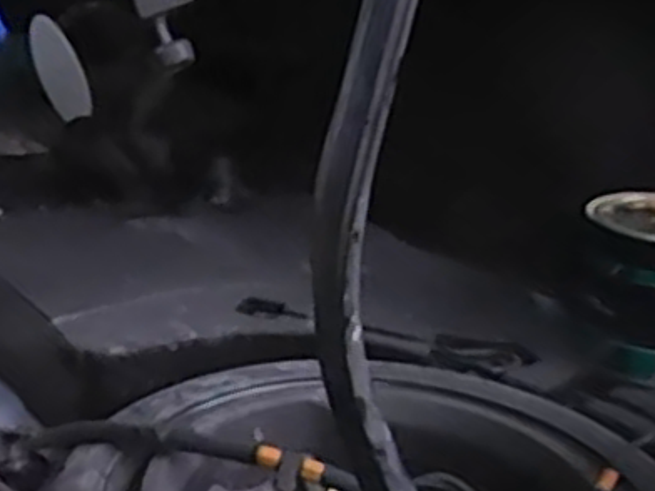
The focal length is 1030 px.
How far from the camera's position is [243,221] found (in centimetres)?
140.0

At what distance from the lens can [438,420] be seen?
0.971 metres

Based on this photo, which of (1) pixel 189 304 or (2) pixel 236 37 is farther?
(2) pixel 236 37

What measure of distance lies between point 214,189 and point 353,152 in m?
0.959

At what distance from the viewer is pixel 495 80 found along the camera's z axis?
5.145ft

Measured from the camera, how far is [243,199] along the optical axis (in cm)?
148.2

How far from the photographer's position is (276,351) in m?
1.074

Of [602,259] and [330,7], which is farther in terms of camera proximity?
[330,7]

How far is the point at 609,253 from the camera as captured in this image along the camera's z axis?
42.34 inches

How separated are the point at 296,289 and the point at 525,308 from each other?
0.944 feet

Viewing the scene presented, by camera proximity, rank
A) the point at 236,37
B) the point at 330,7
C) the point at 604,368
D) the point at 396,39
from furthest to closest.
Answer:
1. the point at 236,37
2. the point at 330,7
3. the point at 604,368
4. the point at 396,39

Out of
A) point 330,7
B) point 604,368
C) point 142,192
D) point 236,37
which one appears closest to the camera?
point 604,368

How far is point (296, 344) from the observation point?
3.569 ft

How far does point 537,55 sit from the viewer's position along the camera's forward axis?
4.865 ft

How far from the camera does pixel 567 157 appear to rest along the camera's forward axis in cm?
155.0

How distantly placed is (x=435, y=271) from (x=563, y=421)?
15.56 inches

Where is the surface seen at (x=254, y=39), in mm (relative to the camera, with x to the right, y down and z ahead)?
(-125, -356, 1762)

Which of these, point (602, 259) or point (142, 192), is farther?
point (142, 192)

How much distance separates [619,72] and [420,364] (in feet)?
1.767

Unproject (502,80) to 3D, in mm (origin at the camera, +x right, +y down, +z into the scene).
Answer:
(262, -247, 1552)

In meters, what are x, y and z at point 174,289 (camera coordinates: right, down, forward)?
(-0.178, 0.052, 1.195)

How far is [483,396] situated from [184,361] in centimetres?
30.3

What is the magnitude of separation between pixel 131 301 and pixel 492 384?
1.321 feet
